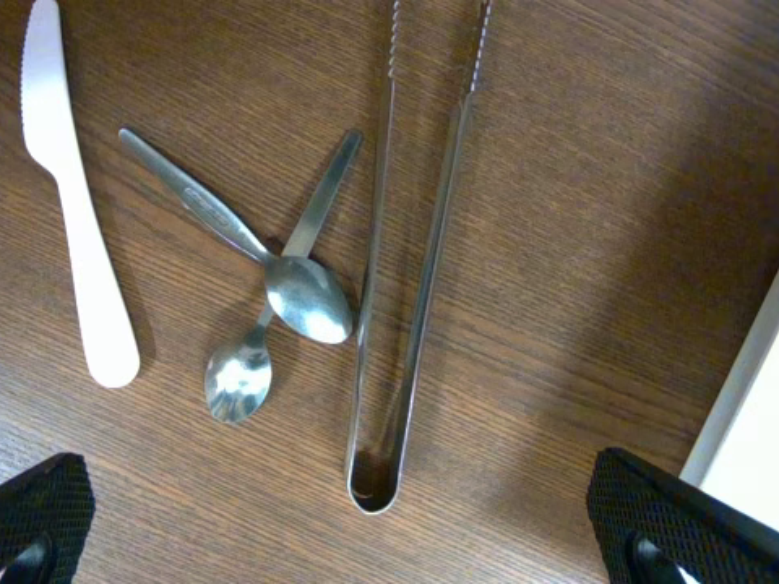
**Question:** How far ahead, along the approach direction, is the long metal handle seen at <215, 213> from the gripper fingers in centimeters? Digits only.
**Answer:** 15.1

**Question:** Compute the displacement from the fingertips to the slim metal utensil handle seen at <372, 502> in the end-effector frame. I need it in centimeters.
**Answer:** 1.3 right, 11.1 down and 9.6 forward

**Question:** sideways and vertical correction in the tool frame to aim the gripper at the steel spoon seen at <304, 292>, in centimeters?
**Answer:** 1.6 left and 2.5 down

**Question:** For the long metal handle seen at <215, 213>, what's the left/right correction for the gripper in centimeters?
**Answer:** 5.5 left

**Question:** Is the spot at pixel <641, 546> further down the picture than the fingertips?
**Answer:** yes

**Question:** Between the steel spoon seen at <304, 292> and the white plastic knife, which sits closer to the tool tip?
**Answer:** steel spoon

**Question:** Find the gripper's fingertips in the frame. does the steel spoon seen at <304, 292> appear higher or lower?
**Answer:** higher

